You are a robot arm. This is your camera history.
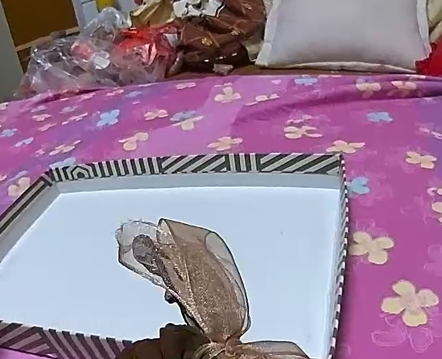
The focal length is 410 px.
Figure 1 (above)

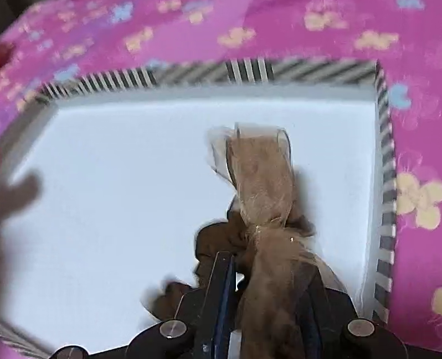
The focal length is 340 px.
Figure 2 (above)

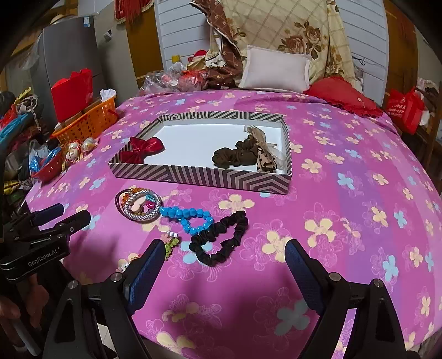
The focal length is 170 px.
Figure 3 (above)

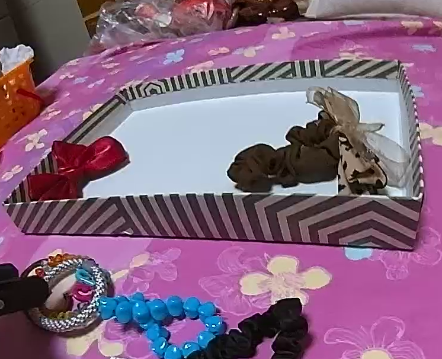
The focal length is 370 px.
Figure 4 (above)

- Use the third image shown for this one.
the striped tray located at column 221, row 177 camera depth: 234 mm
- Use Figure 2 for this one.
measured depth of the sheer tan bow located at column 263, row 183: 136 mm
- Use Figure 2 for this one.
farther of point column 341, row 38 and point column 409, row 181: point column 341, row 38
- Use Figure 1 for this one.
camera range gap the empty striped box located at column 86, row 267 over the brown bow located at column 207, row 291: 210 mm
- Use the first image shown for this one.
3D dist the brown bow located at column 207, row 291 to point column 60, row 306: 218 mm
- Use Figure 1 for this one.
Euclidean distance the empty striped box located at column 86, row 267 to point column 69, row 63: 865 mm
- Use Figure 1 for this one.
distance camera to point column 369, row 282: 272 mm
